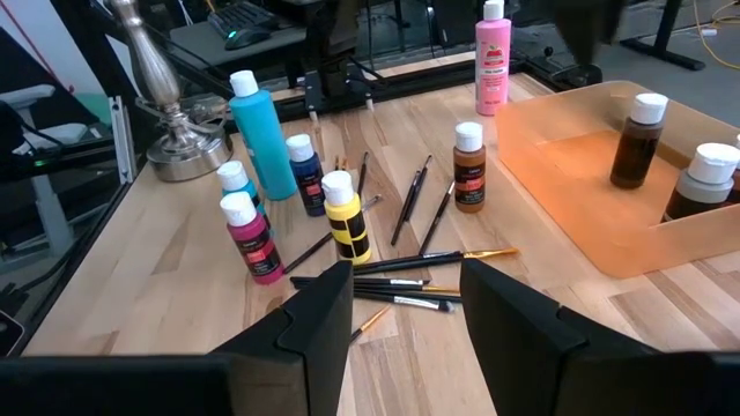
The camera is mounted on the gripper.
[request] Does moving the yellow bottle at [342, 206] to where the pink-red bottle at [494, 27] is mean moving it farther from the camera or closer to the camera?
[reply] farther
[request] The yellow bottle at [342, 206] is the destination. Which way should the pink-red bottle at [494, 27] be pushed: left or right?
[reply] left
[request] The yellow bottle at [342, 206] is the target. Which way does the white cap at [651, 103] have to move in the image to reach it, right or left?
[reply] left
[request] If the robot picked up the yellow bottle at [342, 206], which horizontal direction would it need to carry it to reach the brown bottle at [468, 150]?
[reply] right
[request] Ignoring left and right, is the pink-red bottle at [494, 27] up or down from the yellow bottle at [342, 206] in the picture?
[reply] up
[request] Using the yellow bottle at [342, 206] as the anchor, which vertical direction in the image is the white cap at [651, 103]? Answer up or down.
[reply] up
